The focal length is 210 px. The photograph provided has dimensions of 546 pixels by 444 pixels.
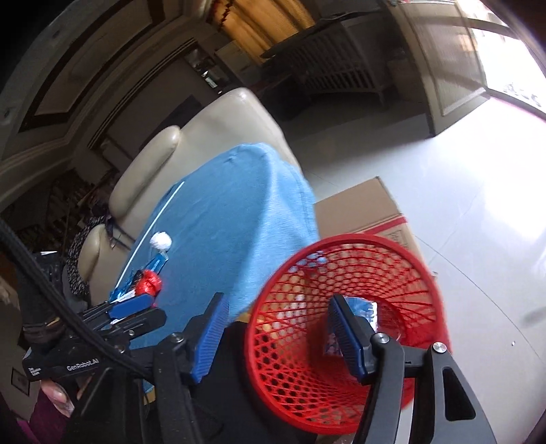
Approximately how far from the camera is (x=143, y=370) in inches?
2.42

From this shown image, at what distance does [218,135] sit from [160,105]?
168.01 inches

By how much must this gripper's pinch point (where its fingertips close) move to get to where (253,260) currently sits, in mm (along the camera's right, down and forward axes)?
(-31, -11, 145)

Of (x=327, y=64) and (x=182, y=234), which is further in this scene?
(x=327, y=64)

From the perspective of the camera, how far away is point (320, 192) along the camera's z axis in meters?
1.25

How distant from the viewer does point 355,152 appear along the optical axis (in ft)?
4.13

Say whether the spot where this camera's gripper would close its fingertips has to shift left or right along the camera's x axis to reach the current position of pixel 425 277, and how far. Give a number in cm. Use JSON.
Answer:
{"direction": "right", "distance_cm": 15.2}

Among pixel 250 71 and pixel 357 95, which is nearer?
pixel 357 95

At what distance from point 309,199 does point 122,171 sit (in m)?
5.17

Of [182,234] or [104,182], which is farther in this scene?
[104,182]

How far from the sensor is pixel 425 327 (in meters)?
0.17

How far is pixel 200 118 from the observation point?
778mm

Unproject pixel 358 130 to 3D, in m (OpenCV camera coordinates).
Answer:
(0.635, -0.857, 1.383)

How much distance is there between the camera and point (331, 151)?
4.718 ft

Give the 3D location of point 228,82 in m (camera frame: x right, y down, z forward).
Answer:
(-1.079, -3.563, 3.631)

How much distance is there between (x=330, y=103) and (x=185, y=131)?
1908 millimetres

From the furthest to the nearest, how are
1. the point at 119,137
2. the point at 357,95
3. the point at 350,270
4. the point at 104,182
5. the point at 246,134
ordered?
the point at 119,137, the point at 104,182, the point at 357,95, the point at 246,134, the point at 350,270

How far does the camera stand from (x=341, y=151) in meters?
1.36

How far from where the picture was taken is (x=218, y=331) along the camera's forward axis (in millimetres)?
99

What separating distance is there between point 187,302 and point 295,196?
268 mm

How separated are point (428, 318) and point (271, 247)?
0.734 ft

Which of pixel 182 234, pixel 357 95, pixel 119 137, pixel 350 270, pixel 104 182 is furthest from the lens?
pixel 119 137

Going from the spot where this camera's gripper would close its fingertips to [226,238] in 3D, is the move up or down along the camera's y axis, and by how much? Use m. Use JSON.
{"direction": "up", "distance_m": 0.041}

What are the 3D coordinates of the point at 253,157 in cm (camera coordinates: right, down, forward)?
(-5.6, -20.2, 48.0)

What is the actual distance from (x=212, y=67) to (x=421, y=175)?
4819 millimetres

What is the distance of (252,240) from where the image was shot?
11.49 inches

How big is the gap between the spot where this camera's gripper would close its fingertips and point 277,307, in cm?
17.2
